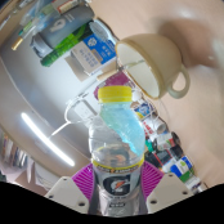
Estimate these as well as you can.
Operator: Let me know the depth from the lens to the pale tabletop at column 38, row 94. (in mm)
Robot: Roughly 582 mm.
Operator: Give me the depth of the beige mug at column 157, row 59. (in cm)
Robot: The depth is 9.9 cm.
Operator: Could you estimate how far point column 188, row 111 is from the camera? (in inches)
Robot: Somewhere near 8.1 in.
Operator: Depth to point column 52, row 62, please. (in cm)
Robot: Roughly 37.1 cm.
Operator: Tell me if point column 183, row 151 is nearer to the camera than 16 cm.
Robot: No.
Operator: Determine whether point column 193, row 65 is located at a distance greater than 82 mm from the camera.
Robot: Yes.
